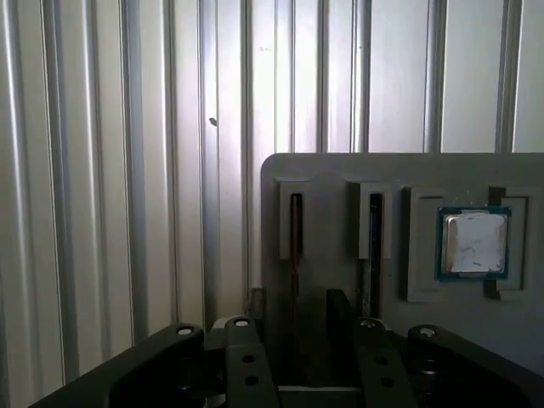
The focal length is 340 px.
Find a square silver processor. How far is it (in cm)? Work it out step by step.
Location: (474, 234)
Opposite edges: (443, 241), (506, 243)
Apparent span = sqrt((506 - 443)**2 + (243 - 241)**2) = 63 px
Real span ~ 3.2 cm
Distance from the camera = focal length * real span / apparent span = 340 * 3.2 / 63 = 17.3 cm
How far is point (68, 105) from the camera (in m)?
0.175
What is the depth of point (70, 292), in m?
0.183
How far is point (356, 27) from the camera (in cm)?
17.3
